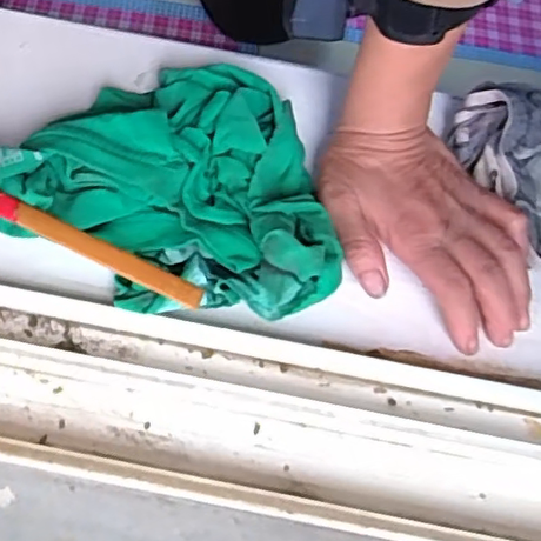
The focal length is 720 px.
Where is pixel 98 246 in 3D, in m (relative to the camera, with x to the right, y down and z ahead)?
(-0.091, -0.014, 0.376)

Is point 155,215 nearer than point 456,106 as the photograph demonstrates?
Yes

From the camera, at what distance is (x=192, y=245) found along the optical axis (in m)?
0.42

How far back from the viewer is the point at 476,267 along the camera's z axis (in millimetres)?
406

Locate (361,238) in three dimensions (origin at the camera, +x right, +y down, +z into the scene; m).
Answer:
(0.051, -0.020, 0.412)

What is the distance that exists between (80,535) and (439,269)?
0.24 meters

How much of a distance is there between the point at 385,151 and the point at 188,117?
122 mm

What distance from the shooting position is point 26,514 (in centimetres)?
40.8

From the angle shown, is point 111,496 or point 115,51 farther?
point 115,51

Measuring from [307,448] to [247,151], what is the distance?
172 millimetres

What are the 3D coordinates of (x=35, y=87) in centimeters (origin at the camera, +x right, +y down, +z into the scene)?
(-15.5, -12.1, 45.9)

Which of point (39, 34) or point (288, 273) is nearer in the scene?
point (288, 273)

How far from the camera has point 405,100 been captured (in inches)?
16.06

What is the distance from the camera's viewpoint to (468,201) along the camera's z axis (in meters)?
0.43

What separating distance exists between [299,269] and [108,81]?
0.620ft

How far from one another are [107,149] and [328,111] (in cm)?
15.8

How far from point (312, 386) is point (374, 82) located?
17.6 centimetres

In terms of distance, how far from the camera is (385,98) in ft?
1.33

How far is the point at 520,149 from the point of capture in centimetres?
44.9

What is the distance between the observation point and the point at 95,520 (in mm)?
411

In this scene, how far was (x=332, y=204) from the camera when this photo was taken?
0.42 meters
